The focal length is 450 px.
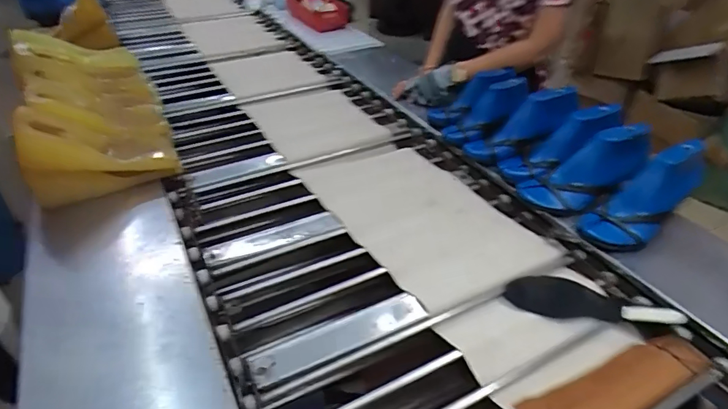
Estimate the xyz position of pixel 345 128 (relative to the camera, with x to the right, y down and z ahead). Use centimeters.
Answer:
(-4.9, -20.7, 120.9)

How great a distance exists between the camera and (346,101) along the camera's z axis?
1355 mm

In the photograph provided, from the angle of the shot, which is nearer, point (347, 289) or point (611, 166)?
point (347, 289)

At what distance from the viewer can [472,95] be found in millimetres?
1102

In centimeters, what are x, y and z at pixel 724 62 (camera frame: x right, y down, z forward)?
(172.2, -67.8, 212.8)

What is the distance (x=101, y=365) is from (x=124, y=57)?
1.127 m

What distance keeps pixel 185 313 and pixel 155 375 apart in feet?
0.328

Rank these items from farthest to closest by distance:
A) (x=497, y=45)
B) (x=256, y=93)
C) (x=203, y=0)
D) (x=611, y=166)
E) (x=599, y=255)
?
(x=203, y=0) > (x=256, y=93) > (x=497, y=45) > (x=611, y=166) > (x=599, y=255)

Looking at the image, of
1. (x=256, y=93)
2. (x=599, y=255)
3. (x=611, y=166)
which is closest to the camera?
(x=599, y=255)

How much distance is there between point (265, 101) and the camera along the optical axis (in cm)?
137.4

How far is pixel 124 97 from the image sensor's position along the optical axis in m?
1.161

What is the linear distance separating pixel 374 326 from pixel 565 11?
0.873m

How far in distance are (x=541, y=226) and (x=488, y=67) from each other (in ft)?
1.573

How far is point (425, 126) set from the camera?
3.851ft

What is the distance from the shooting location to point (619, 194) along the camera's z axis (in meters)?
0.828

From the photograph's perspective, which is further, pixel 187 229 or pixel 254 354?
pixel 187 229

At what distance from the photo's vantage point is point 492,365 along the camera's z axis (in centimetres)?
65.4

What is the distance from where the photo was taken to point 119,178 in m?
0.908

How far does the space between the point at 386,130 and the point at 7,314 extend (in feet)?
2.878

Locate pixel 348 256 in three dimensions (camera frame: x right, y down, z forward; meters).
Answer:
(-0.029, 0.096, 0.825)

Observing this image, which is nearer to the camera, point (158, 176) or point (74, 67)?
point (158, 176)

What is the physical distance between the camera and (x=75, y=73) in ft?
3.825

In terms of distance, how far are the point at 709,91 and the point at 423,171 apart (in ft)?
6.544
